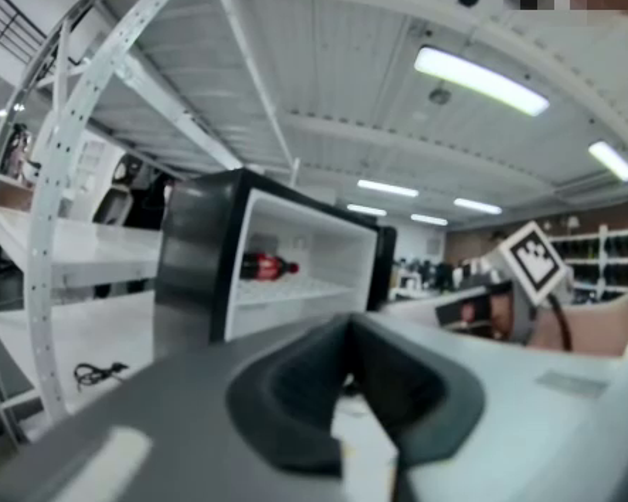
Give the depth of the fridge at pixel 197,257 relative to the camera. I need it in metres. About 0.293 metres.
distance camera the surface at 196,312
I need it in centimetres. About 28.3 centimetres.
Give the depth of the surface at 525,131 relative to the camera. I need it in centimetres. About 152.7 centimetres.
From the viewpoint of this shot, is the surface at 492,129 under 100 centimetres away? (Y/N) N.
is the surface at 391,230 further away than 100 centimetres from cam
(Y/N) N.
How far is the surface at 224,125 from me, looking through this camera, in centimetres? About 130.8 centimetres.
